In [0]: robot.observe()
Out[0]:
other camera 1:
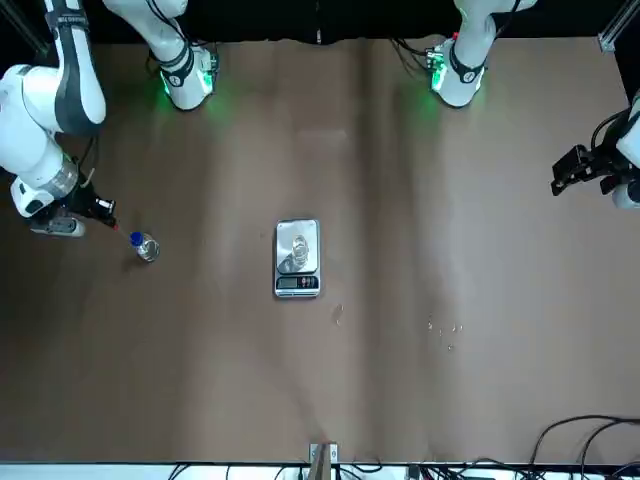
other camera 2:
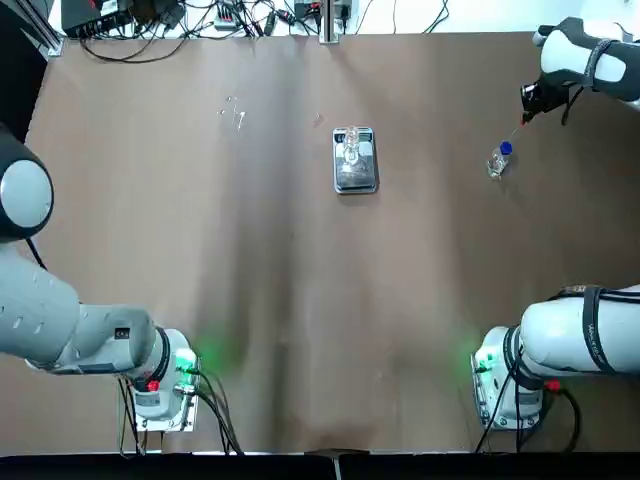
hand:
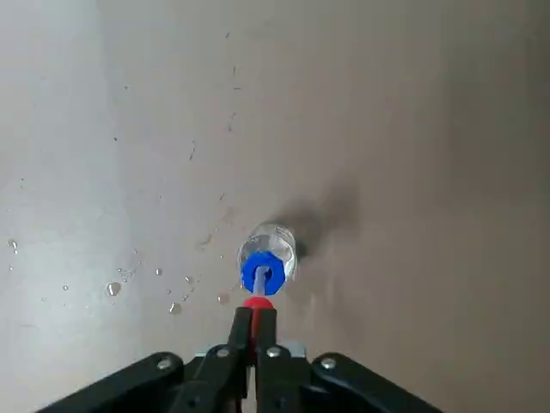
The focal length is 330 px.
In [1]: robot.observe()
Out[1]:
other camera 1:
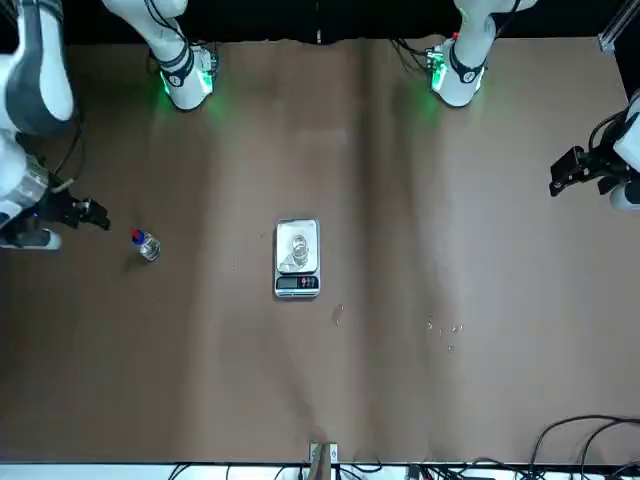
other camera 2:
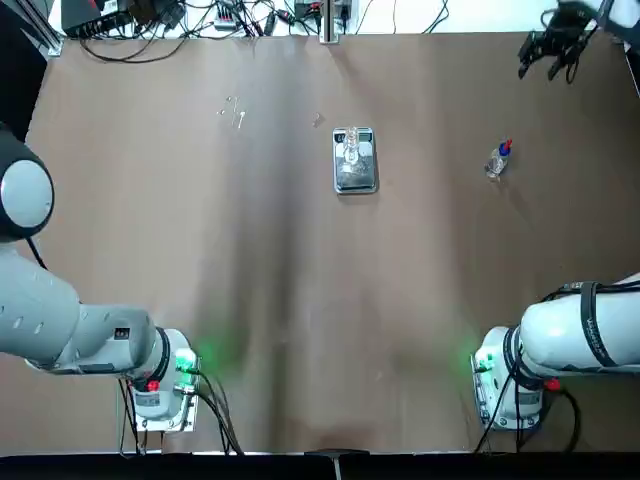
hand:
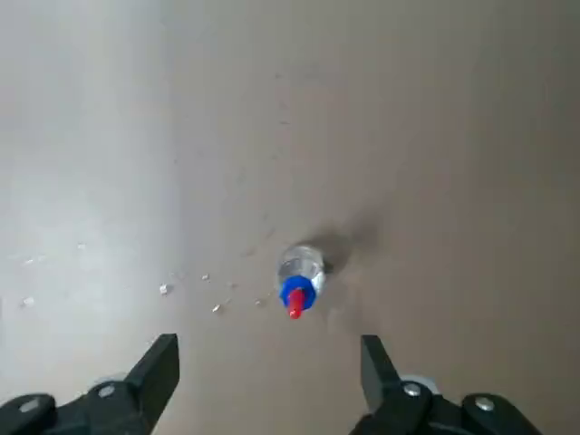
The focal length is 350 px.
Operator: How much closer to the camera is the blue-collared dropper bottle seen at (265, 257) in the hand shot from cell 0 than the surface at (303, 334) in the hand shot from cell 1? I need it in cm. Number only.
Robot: 20.6
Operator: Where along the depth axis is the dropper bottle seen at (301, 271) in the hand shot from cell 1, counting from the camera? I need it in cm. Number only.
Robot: 36.3
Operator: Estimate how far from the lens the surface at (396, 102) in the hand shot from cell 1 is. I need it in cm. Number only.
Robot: 41.5
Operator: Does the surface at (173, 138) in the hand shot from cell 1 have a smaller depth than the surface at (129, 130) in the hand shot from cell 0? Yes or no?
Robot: No.
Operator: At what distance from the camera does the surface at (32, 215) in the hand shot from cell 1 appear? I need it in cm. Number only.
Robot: 45.2
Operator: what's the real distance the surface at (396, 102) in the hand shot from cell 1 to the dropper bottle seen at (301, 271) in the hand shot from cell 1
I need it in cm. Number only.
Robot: 23.0
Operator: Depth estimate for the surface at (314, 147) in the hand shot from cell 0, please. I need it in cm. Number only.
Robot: 35.8
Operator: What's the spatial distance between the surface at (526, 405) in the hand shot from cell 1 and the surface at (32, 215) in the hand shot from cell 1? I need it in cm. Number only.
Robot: 71.0
